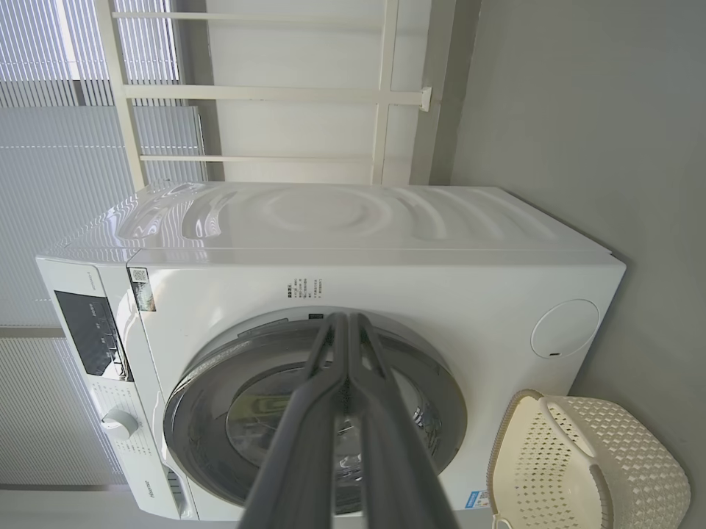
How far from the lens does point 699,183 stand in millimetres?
408

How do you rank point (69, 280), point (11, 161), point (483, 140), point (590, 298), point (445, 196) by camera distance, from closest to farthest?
point (69, 280)
point (590, 298)
point (445, 196)
point (483, 140)
point (11, 161)

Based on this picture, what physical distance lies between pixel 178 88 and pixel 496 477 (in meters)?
1.19

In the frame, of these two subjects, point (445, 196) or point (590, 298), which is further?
point (445, 196)

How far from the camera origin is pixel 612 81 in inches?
20.86

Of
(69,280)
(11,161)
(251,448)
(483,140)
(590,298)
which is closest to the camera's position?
(69,280)

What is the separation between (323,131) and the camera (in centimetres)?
109.4

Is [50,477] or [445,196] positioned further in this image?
[50,477]

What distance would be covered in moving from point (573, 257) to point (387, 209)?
287 millimetres

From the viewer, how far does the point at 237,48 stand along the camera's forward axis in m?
1.00

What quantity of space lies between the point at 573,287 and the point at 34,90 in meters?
1.49

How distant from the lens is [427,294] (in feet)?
1.57

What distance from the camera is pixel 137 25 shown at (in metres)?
0.96

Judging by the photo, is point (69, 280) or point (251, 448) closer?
point (69, 280)

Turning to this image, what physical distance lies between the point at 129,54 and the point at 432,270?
109.4 centimetres

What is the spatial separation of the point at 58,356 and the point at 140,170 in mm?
990

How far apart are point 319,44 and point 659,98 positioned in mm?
853

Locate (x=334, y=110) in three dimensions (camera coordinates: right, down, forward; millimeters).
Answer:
(-53, -459, 1071)

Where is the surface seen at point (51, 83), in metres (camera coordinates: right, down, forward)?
(-0.920, -0.554, 1.024)

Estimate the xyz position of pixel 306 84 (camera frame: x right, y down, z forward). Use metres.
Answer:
(-0.138, -0.535, 1.059)

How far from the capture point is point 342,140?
3.642ft

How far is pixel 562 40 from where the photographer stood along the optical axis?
63.3cm

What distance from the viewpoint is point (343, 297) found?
472mm
